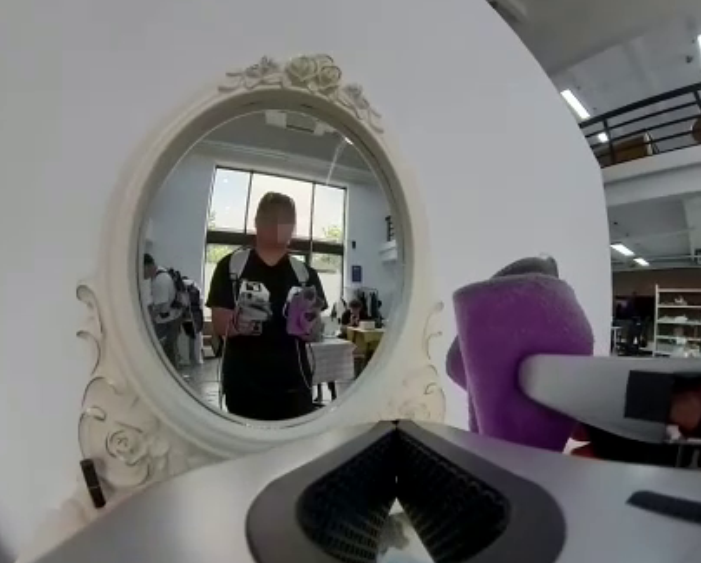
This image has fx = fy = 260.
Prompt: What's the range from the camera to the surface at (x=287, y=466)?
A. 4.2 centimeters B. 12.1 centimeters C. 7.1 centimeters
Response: C.

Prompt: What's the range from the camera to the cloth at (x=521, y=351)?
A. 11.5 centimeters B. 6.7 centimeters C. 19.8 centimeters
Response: A.

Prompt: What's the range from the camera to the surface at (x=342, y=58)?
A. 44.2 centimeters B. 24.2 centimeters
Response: A.

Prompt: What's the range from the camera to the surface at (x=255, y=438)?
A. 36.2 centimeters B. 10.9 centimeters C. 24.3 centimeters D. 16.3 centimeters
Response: A.

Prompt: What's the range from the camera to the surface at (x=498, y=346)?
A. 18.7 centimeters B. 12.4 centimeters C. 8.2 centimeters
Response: B.

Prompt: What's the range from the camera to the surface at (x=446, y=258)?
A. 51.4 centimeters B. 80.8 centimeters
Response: A.

